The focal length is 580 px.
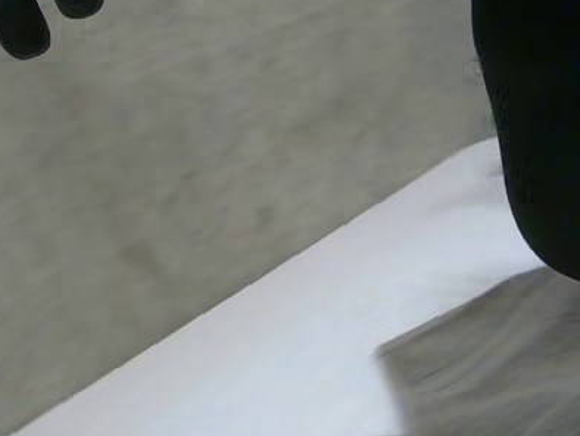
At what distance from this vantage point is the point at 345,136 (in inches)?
34.54

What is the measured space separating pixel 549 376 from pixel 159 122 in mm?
526

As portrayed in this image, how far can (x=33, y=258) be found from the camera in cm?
64.0

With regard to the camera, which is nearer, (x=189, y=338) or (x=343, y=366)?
(x=343, y=366)

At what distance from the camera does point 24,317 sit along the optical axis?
63.5 cm

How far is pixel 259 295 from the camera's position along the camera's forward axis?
727 millimetres

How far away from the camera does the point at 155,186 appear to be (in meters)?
0.718

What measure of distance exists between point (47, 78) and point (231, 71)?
0.243 m

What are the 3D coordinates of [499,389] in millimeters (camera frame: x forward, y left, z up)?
(372, -129, -106)

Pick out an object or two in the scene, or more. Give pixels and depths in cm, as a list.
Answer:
- towel (560, 402): 34.2 cm

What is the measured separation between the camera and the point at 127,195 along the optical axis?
698 millimetres

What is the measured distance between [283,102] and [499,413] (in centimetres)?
56.0

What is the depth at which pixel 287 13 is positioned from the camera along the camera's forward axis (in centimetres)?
82.5

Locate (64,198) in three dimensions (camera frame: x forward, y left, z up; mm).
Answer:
(658, 264, 23)

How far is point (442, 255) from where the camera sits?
0.605m

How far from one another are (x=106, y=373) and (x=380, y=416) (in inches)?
15.83

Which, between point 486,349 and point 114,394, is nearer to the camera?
point 486,349
